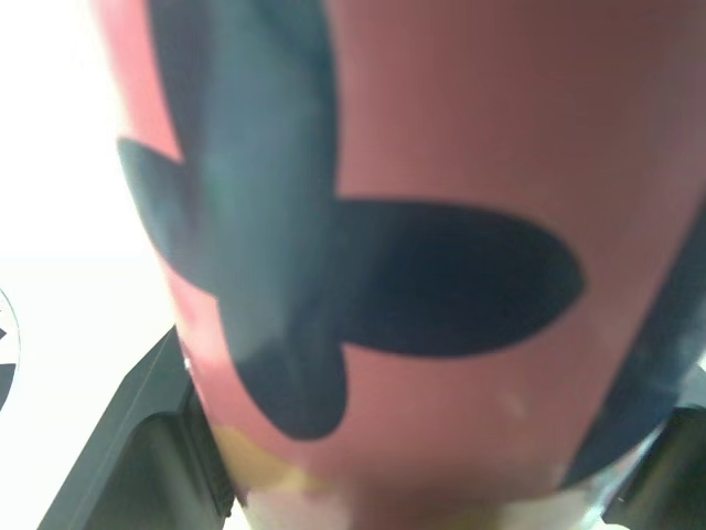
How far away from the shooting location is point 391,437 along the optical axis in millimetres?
73

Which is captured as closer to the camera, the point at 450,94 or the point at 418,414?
the point at 450,94

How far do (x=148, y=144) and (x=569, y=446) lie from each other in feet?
0.271

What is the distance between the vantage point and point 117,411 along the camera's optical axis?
63 millimetres

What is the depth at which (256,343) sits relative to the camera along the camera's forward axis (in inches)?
2.78

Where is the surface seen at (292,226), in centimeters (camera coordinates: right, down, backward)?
(-0.9, -0.5, -5.8)

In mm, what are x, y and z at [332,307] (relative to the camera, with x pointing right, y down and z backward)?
(-3, 7, -62)

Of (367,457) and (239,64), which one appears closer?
(239,64)

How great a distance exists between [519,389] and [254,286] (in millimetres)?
43

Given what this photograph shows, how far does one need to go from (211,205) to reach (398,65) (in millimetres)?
32

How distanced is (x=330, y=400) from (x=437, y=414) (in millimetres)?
18

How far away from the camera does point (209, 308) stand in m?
0.071

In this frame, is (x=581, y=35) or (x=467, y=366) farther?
(x=467, y=366)

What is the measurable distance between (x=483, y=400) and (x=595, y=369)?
0.057 ft

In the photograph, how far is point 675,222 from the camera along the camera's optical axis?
0.055m

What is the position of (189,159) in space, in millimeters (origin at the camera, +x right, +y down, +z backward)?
(-23, -14, -59)

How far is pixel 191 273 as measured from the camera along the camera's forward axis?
7.0 centimetres

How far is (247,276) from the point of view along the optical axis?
65 mm

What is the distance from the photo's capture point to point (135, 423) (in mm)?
62

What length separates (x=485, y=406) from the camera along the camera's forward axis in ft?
0.220

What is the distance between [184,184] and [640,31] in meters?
0.057
